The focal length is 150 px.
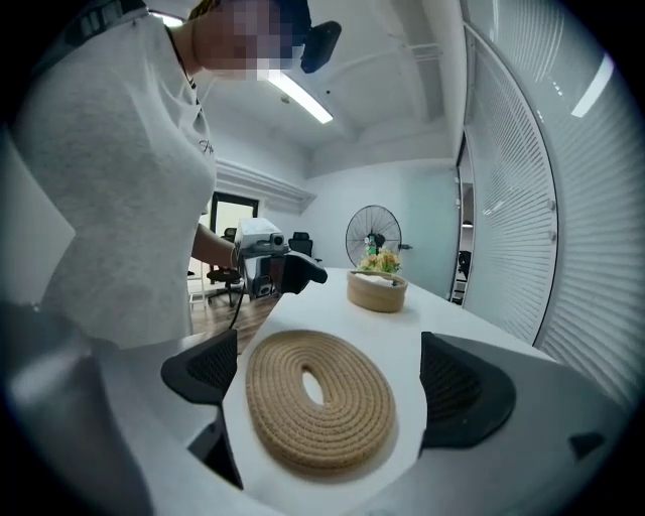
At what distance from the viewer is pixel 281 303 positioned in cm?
43.6

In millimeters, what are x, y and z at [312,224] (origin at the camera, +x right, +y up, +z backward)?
(-242, 800, -3358)

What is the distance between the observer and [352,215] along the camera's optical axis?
2.774 m

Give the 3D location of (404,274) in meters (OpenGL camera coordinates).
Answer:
(1.297, -0.236, -2.279)

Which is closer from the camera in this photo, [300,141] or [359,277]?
[359,277]

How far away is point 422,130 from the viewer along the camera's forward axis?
1.891m

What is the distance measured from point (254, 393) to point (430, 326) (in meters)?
0.399

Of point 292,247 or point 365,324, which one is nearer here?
point 365,324

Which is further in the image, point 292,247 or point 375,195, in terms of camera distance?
point 292,247

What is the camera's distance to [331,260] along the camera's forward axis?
3105 mm

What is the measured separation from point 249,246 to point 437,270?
2516 mm

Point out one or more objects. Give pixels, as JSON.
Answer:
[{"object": "round standing fan", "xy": [373, 235]}]

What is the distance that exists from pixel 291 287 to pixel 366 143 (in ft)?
10.962

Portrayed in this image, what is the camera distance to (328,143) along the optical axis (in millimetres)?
3004

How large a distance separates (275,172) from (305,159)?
3.288 feet

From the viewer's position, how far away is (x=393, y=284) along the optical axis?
45.2 cm

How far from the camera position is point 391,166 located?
2.275m

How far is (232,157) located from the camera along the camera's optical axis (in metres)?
2.100
